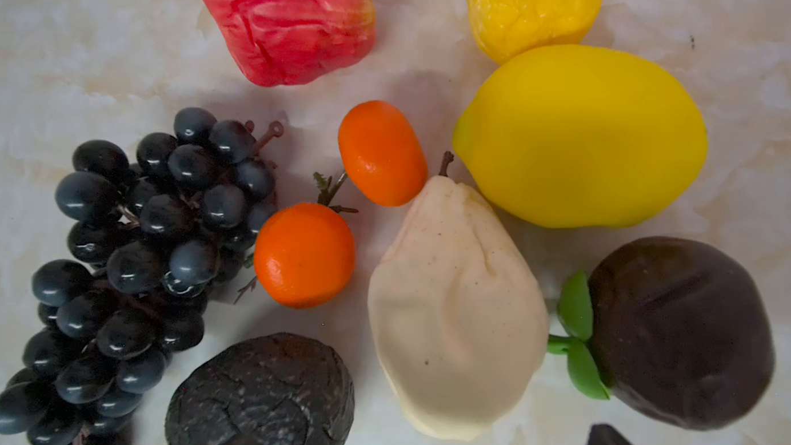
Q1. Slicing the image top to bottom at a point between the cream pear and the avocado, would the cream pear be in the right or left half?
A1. Right.

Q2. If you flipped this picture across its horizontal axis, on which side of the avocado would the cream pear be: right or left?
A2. Right.

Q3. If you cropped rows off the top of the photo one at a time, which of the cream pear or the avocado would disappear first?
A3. The cream pear.

